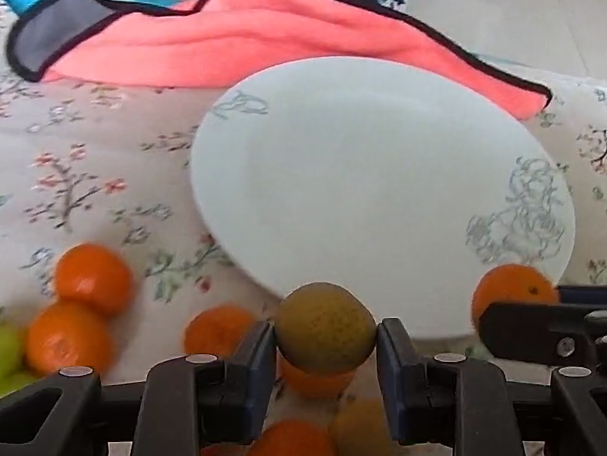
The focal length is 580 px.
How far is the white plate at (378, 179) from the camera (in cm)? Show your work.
Real span ≈ 20.4 cm
Opposite edges: (195, 135), (571, 250)
Apparent span = √((571 - 195)² + (250 - 135)²) = 393 px
Distance = focal length · real span / apparent span = 580 · 20.4 / 393 = 30.1 cm
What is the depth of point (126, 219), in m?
0.263
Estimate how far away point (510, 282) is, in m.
0.185
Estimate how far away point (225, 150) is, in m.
0.292
